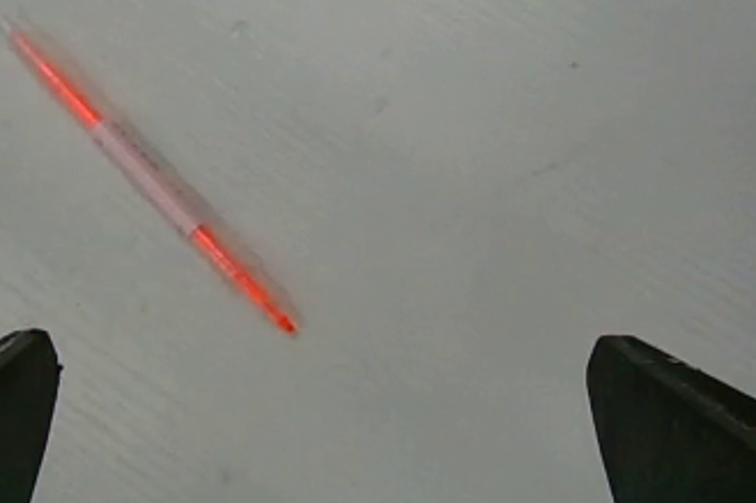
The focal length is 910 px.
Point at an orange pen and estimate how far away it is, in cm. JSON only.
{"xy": [26, 40], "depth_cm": 30.8}
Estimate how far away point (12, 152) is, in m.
0.309
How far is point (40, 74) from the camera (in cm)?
30.7
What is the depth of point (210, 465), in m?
0.298
